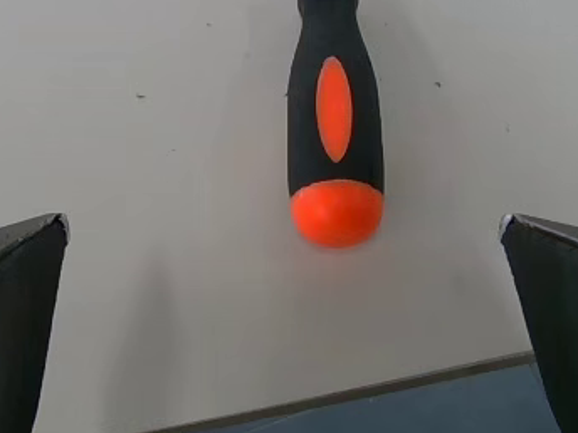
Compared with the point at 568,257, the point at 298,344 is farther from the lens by 6 centimeters.
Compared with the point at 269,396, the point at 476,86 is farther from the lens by 3 centimeters.
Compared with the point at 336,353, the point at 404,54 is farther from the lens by 3 centimeters.
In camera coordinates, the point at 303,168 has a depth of 16 centimeters.
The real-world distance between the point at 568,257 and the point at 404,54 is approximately 10 centimeters.
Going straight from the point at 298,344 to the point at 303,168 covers 4 centimeters.
